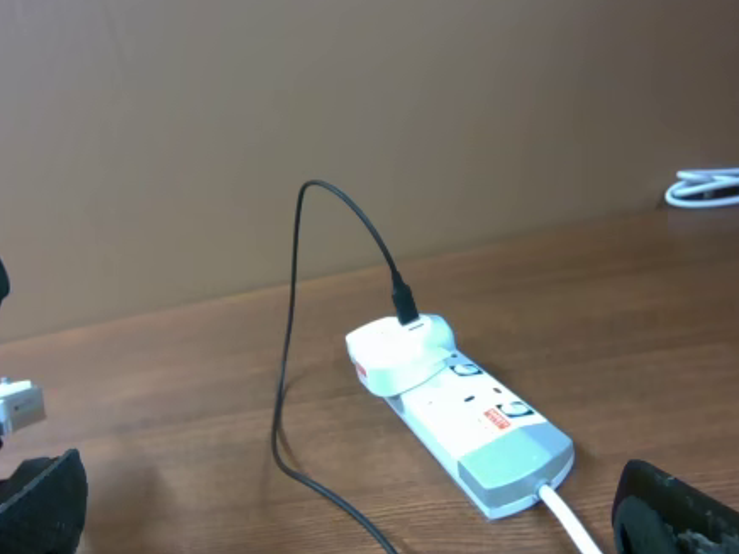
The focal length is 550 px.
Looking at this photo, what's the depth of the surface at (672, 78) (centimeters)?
57 centimeters
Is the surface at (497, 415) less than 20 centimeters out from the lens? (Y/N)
N
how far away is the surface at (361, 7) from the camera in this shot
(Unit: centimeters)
53 centimeters
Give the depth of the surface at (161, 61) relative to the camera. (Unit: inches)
22 inches
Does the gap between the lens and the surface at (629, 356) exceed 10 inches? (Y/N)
Y
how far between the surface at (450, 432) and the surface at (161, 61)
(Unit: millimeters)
461 millimeters
